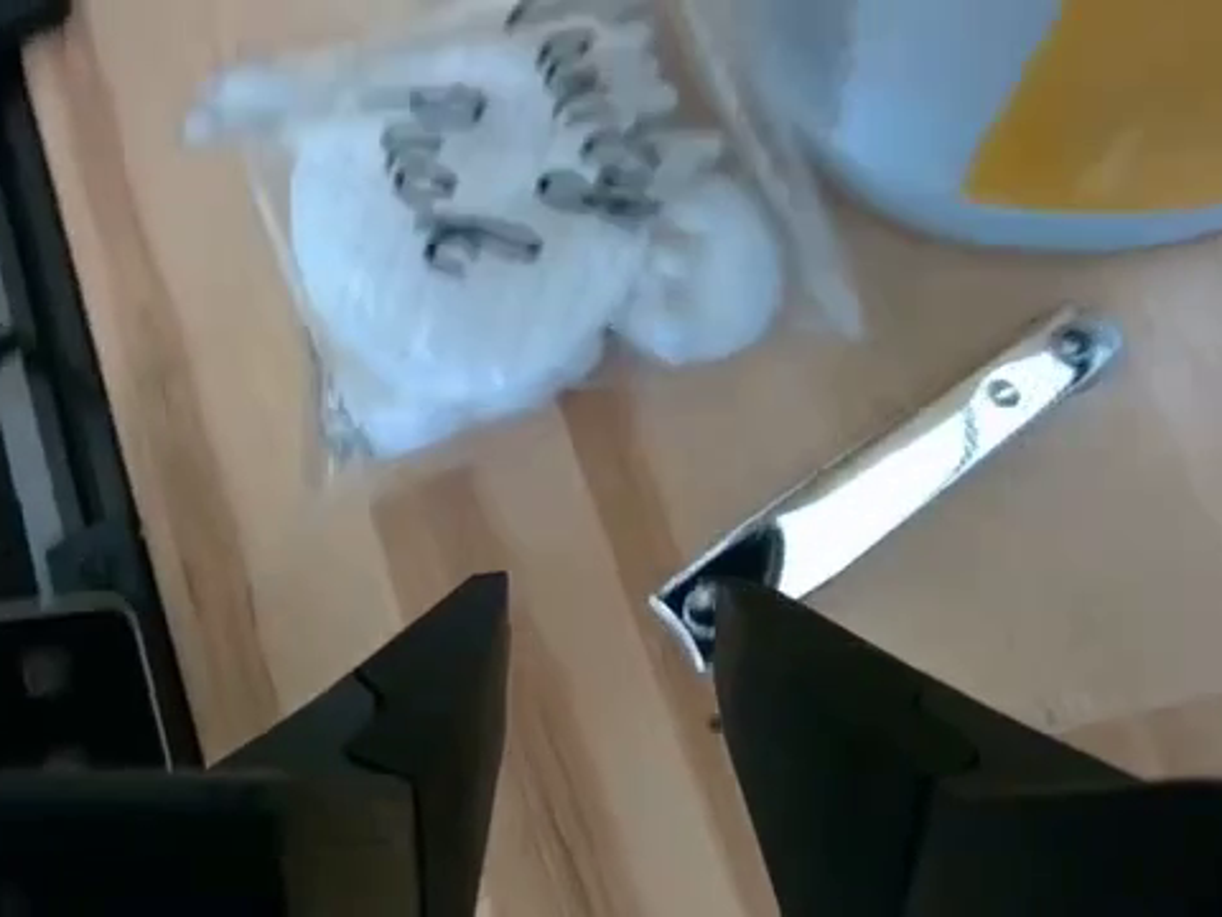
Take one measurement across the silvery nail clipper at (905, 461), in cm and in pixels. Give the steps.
Actual span ≈ 8.2 cm
Edges: (676, 633), (1098, 318)
Apparent span = √((1098 − 676)² + (633 − 318)²) = 527 px
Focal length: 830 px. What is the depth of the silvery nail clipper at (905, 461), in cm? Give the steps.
Distance = focal length × actual span ÷ apparent span = 830 × 8.2 ÷ 527 = 12.9 cm
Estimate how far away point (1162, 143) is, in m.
0.097
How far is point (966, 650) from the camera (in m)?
0.130
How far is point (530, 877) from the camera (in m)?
0.150
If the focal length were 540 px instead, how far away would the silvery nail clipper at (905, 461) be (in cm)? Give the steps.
Distance = focal length × actual span ÷ apparent span = 540 × 8.2 ÷ 527 = 8.4 cm
